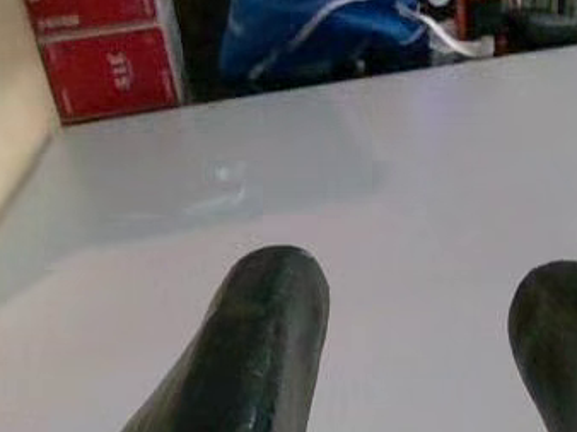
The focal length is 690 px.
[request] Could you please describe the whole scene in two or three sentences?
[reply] Two dark, rounded gripper fingers reach over a white surface, on which a clear, shiny, film-like item lies. Behind the surface are red boxes on the left and a blue, bag-like item with pale cords in the middle. Some dark and reddish clutter is partly visible at the upper right.
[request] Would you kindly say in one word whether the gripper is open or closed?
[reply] Open
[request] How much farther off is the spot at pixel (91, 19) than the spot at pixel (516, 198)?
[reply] about 38.2 cm
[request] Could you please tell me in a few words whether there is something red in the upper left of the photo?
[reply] Yes, there is.
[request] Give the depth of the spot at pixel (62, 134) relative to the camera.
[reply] about 84.3 cm
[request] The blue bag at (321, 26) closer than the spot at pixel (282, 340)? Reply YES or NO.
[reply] NO
